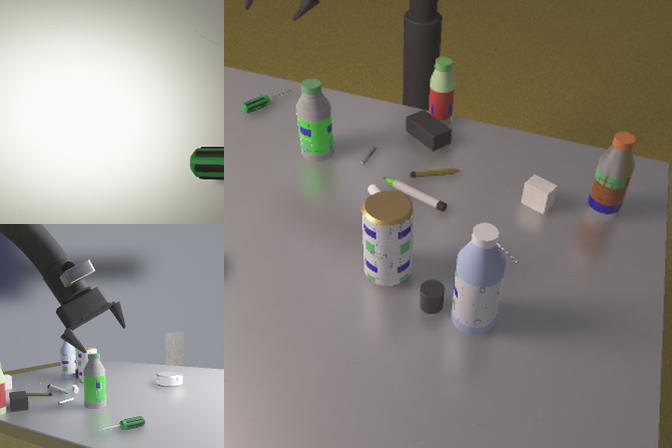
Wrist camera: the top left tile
<question>What distance separates point (87, 61) from the camera? (Unit: inches) Digits only.</question>
<answer>14.4</answer>
<question>What distance separates point (170, 29) from the camera? (Unit: inches) Digits only.</question>
<answer>12.9</answer>
<question>What distance separates point (193, 35) from the camera? (Unit: inches) Digits only.</question>
<answer>12.5</answer>
<question>What distance separates point (24, 30) from the camera? (Unit: inches) Digits only.</question>
<answer>15.9</answer>
<question>For the log: distance between point (193, 35) and point (24, 30)? (Unit: inches) Digits only.</question>
<answer>6.0</answer>
